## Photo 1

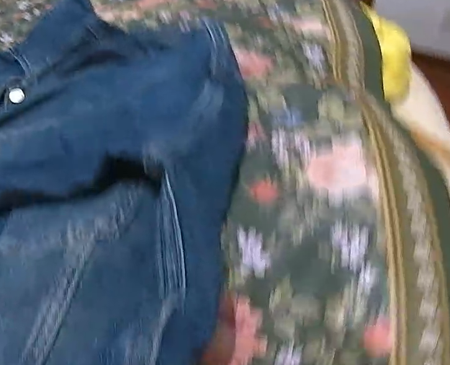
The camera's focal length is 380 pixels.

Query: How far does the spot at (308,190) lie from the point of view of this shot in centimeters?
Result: approx. 26.0 centimeters
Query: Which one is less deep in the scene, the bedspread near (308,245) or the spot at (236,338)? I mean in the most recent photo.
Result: the spot at (236,338)
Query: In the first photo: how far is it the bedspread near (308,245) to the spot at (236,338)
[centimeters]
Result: approx. 7.6 centimeters
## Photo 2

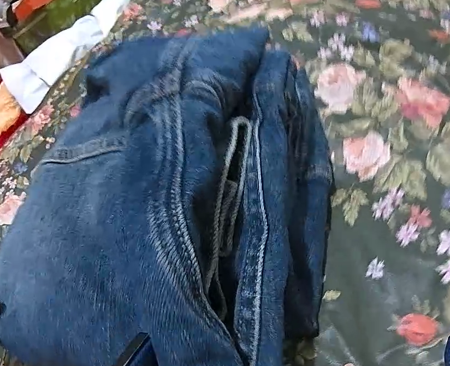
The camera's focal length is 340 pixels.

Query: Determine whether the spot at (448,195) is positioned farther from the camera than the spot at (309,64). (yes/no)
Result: no
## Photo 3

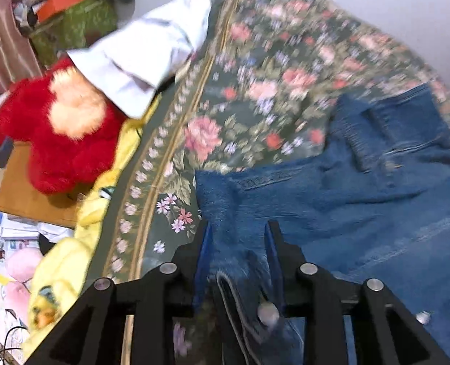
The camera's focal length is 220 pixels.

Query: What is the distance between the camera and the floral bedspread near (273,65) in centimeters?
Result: approx. 35.3 centimeters
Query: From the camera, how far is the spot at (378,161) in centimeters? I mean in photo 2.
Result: approx. 20.7 centimeters
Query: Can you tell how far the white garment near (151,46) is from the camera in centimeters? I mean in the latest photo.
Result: approx. 35.7 centimeters
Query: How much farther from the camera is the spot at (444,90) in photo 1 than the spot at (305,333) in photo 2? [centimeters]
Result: 130.6 centimeters
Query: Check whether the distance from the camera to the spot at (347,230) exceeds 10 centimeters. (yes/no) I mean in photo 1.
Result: yes
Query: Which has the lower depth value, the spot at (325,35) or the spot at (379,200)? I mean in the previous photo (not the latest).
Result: the spot at (379,200)
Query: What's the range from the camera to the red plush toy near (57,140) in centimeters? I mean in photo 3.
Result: approx. 26.3 centimeters
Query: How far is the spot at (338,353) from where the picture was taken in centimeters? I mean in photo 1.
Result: approx. 17.8 centimeters
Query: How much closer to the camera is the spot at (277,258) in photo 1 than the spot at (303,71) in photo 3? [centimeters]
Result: 12.7 centimeters
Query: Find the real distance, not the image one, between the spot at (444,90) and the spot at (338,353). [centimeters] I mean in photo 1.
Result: approx. 165.5 centimeters
